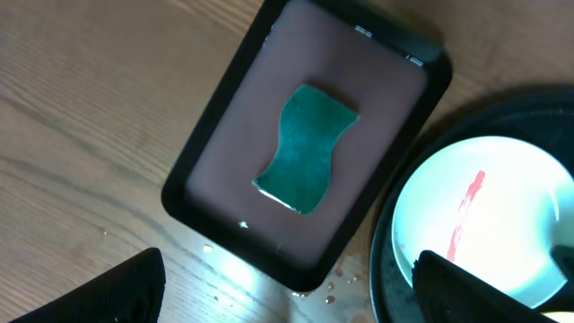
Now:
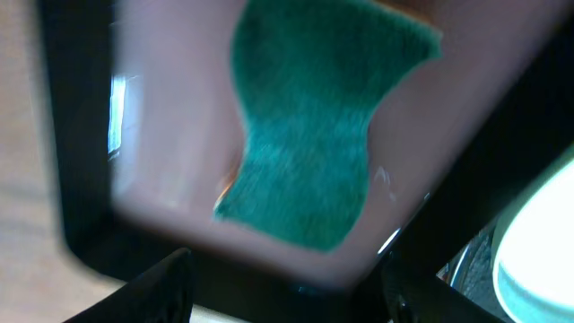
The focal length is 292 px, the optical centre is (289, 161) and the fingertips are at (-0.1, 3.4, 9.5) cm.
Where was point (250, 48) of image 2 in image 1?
[291, 108]
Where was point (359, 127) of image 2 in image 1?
[328, 149]
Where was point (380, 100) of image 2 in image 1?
[337, 136]
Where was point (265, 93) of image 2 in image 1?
[292, 125]
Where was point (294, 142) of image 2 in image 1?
[300, 148]
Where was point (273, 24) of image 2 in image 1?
[302, 101]
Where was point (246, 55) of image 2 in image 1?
[289, 110]
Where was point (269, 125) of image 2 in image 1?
[290, 140]
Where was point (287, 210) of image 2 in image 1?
[290, 182]
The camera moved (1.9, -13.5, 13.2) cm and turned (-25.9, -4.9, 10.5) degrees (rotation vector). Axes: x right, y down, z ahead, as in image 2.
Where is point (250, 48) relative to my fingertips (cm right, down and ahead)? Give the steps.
Match in image 1: (291, 108)
Lens distortion: small
With the camera's turn undone = (291, 108) rotated by (25.9, 4.9, -10.5) degrees = (294, -54)
Shift in y = -54 − 48 = -102 px
Pixels from centre = -54 − 161 = -215 px
Depth = (focal length × move down − pixels from centre × move ahead) ÷ shift = (292 × (-13.5) − (-215) × 13.2) ÷ (-102) = (-3942 − (-2838)) ÷ (-102) = -1104 ÷ (-102) = 10.8 cm
Right of the camera = (x − centre x) × depth ÷ focal length = (250 − 289) × 10.8 ÷ 292 = -1.4 cm
Down from the camera = (y − centre y) × depth ÷ focal length = (48 − 161) × 10.8 ÷ 292 = -4.2 cm
Offset = (right, down, depth) − fingertips = (-1.4, -4.2, 10.8) − (-0.1, 3.4, 9.5) = (-1.3, -7.6, 1.3) cm
Between the fingers? no
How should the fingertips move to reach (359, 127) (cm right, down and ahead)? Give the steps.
Match in image 1: (328, 149)
Lens distortion: small
With the camera's turn undone = (328, 149) rotated by (25.9, 4.9, -10.5) degrees = (345, -8)
Shift in y = -8 − 127 = -135 px
Pixels from centre = -8 − 161 = -169 px
Depth = (focal length × move down − pixels from centre × move ahead) ÷ shift = (292 × (-13.5) − (-169) × 13.2) ÷ (-135) = (-3942 − (-2230.8)) ÷ (-135) = -1711.2 ÷ (-135) = 12.7 cm
Right of the camera = (x − centre x) × depth ÷ focal length = (359 − 289) × 12.7 ÷ 292 = 3.0 cm
Down from the camera = (y − centre y) × depth ÷ focal length = (127 − 161) × 12.7 ÷ 292 = -1.5 cm
Offset = (right, down, depth) − fingertips = (3.0, -1.5, 12.7) − (-0.1, 3.4, 9.5) = (3.1, -4.9, 3.2) cm
Between the fingers? no
